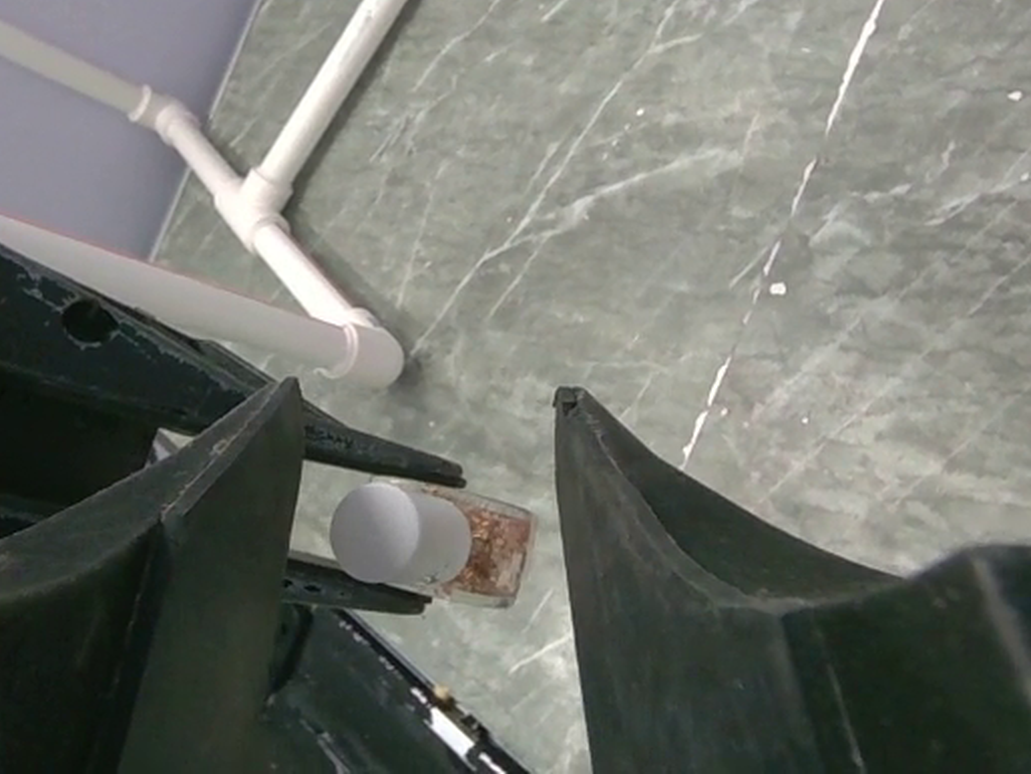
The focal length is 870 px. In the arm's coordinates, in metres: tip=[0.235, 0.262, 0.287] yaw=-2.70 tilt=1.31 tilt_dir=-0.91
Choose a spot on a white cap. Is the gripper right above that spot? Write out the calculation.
White cap: pixel (386, 535)
Where the gripper would land: (885, 523)
Offset right in the picture ≈ -0.016 m
Offset up in the picture ≈ -0.021 m
Picture right, in the arm's axes = (cos(yaw), sin(yaw)) = (cos(-2.70), sin(-2.70)) = (-0.904, -0.427)
Picture up, in the arm's axes = (-sin(yaw), cos(yaw)) = (0.427, -0.904)
Move = offset right * picture right + offset up * picture up = -0.016 * (-0.904, -0.427) + (-0.021) * (0.427, -0.904) = (0.005, 0.026) m
Goal = tip + move = (0.235, 0.262) + (0.005, 0.026) = (0.240, 0.288) m
Distance to move = sqrt(0.005^2 + 0.026^2) = 0.026 m
Lined up (within 0.02 m)? 0.026 >= 0.02, so no
